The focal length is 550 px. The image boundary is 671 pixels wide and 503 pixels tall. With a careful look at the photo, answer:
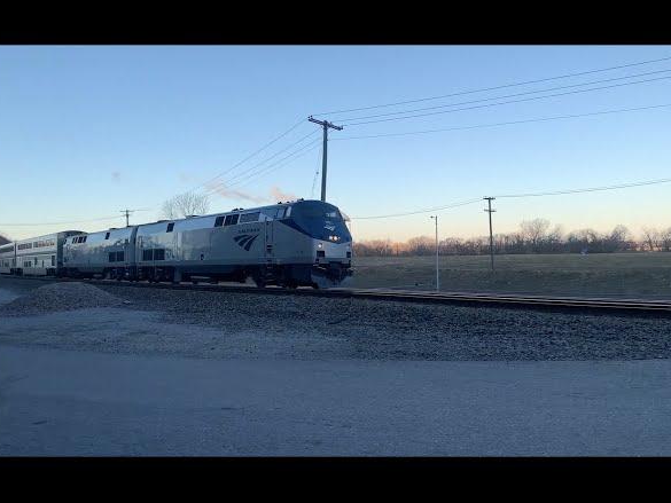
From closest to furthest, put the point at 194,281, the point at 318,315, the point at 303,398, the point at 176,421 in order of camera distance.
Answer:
the point at 176,421, the point at 303,398, the point at 318,315, the point at 194,281

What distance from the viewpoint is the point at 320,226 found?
23995mm

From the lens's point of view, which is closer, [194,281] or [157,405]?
[157,405]

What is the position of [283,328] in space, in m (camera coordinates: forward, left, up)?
(15.27, 1.42, -2.12)

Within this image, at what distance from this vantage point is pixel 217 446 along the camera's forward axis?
5700 mm

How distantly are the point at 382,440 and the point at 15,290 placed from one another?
39.9m

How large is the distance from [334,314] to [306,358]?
5968mm

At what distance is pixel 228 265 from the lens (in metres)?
27.4

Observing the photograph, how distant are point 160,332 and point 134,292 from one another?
13520mm

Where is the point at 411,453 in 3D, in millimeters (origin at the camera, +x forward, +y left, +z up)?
(5418, -738, -1969)

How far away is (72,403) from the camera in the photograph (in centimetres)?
747

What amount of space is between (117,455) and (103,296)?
65.6 feet

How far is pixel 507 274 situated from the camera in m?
50.3

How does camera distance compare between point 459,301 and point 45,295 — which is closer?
point 459,301

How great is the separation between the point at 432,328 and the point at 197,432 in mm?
9088

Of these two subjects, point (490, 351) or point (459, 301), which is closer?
point (490, 351)

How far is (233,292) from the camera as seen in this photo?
23.3 m

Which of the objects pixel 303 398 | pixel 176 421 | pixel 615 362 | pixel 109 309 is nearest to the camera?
pixel 176 421

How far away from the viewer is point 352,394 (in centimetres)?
793

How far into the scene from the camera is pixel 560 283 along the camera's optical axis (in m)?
45.0

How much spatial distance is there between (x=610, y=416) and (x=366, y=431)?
117 inches

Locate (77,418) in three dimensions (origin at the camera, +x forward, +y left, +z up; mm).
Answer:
(6749, 3149, -2044)

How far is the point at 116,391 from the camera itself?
824cm
